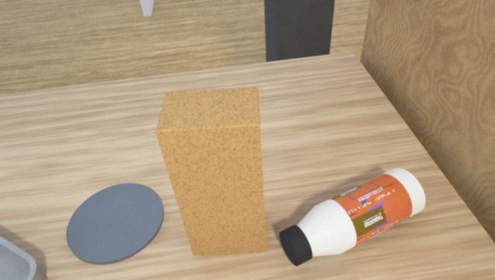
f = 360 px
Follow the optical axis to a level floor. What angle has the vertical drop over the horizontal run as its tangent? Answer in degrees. 41°
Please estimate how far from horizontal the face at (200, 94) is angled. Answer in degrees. 0°
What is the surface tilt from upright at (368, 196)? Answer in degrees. 88°
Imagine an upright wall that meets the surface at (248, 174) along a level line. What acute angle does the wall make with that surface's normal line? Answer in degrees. 90°
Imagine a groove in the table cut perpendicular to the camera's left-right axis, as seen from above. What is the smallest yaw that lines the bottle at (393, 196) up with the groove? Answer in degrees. 67°
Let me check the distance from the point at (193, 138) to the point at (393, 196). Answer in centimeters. 18 cm
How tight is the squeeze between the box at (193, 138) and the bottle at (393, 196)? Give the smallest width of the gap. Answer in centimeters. 1 cm
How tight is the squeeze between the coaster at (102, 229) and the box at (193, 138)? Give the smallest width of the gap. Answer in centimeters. 3 cm
